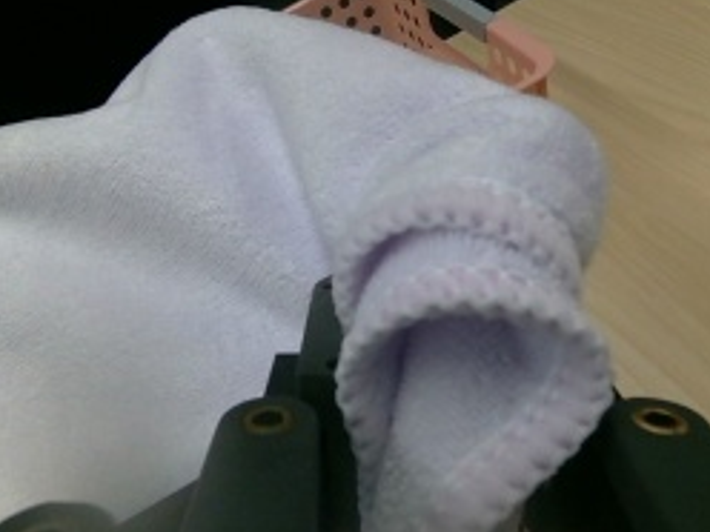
- farther from camera (pixel <422, 95> vs pixel <628, 184>): pixel <628, 184>
- nearer item, pixel <339, 175> vs pixel <221, 35>: pixel <339, 175>
- depth diff pixel <702, 150> - pixel <536, 373> (inches): 11
- measured depth of pixel <24, 304> (inches): 5
- spatial distance pixel <702, 150> to pixel <628, 184> (inches): 2
